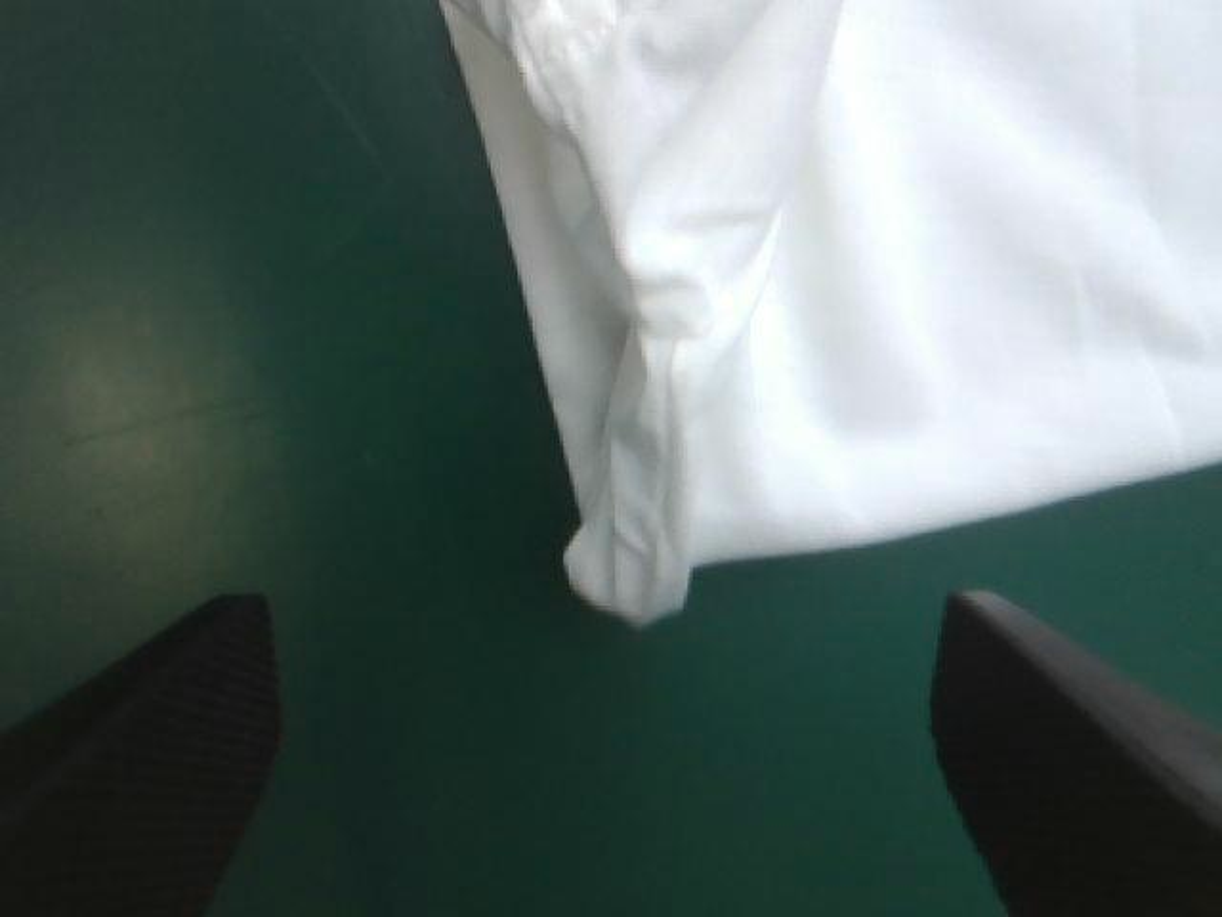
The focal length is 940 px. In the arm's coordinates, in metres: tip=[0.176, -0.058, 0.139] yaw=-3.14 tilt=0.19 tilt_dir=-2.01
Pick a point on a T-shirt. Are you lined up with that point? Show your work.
T-shirt: pixel (631, 575)
Where the gripper would land: (586, 528)
Error right in the picture: about 0.008 m
Error up in the picture: about -0.008 m
Picture right, in the arm's axes = (cos(yaw), sin(yaw)) = (cos(-3.14), sin(-3.14)) = (-1.000, -0.002)
Picture up, in the arm's axes = (-sin(yaw), cos(yaw)) = (0.002, -1.000)
Move = error right * picture right + error up * picture up = 0.008 * (-1.000, -0.002) + (-0.008) * (0.002, -1.000) = (-0.008, 0.008) m
Target = tip + move = (0.176, -0.058) + (-0.008, 0.008) = (0.168, -0.050) m
Distance to move = sqrt((-0.008)^2 + 0.008^2) = 0.011 m
Lined up (within 0.02 m)? 0.011 < 0.02, so yes
